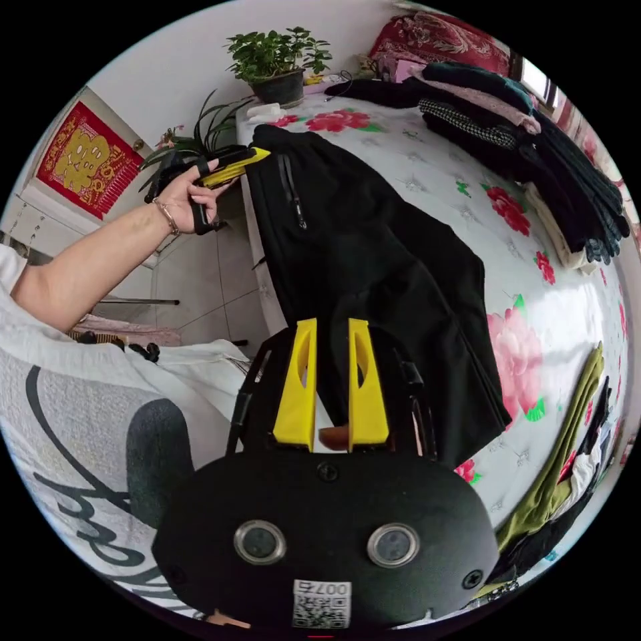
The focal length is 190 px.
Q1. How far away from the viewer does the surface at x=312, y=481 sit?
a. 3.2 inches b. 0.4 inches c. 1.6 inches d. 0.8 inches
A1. c. 1.6 inches

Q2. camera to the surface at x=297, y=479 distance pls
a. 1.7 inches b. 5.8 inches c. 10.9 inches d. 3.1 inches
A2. a. 1.7 inches

